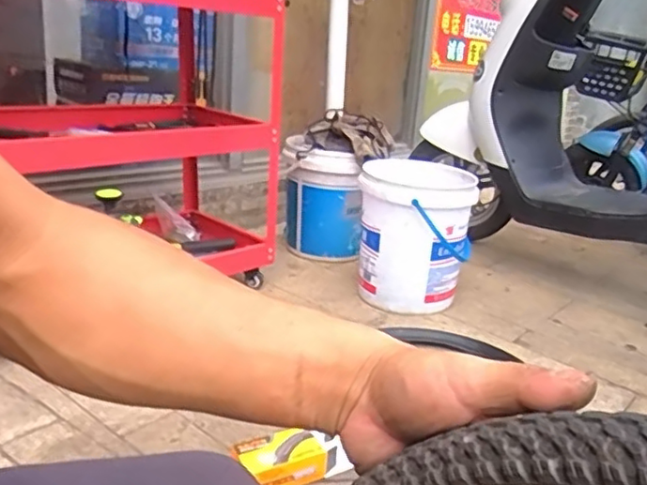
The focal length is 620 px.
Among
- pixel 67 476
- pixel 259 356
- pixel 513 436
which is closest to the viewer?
pixel 513 436

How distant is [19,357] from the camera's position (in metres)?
0.34

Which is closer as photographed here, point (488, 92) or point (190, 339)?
point (190, 339)

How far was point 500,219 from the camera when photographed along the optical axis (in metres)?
1.95

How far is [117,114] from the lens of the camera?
1.51 metres

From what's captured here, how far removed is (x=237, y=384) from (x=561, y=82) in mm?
1480

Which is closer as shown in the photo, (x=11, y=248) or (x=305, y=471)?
(x=11, y=248)

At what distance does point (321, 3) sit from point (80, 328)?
5.802 feet

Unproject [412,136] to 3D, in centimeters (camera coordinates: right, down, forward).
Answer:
(34.4, -40.0, 231.1)

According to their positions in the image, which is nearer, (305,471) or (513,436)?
(513,436)

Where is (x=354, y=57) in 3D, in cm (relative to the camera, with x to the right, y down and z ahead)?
(11.5, -63.2, 212.2)

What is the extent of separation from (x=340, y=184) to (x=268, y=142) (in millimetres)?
265

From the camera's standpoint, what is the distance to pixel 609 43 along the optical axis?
1.89 m

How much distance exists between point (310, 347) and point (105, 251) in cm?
11.5

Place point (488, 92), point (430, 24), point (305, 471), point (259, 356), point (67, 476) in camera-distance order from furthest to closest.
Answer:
point (430, 24) → point (488, 92) → point (305, 471) → point (67, 476) → point (259, 356)

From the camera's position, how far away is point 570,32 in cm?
153.9

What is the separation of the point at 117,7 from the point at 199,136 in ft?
1.24

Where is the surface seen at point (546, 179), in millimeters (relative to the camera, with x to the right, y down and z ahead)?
(612, -172, 1622)

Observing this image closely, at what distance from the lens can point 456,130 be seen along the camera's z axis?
5.686ft

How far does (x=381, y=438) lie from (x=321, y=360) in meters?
0.05

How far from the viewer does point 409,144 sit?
2.33 meters

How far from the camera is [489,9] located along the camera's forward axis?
99.87 inches

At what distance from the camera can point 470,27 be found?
249.8cm
